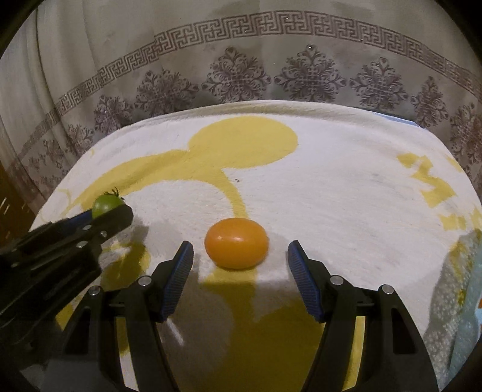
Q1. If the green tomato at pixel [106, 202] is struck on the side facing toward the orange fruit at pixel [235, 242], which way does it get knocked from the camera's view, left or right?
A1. left

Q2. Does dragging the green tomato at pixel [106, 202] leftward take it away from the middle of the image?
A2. yes

